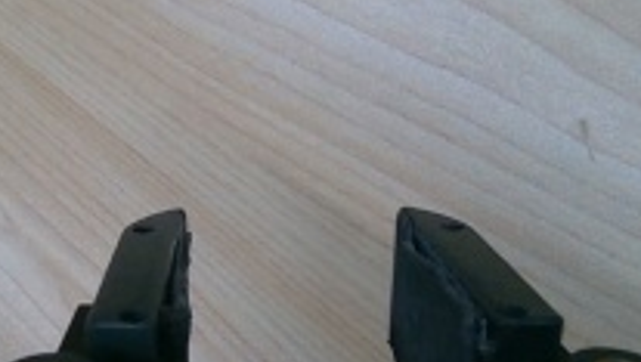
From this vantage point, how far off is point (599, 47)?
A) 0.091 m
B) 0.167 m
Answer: B)
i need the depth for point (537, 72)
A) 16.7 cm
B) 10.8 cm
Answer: A)
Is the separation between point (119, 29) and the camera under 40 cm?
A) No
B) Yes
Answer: B)
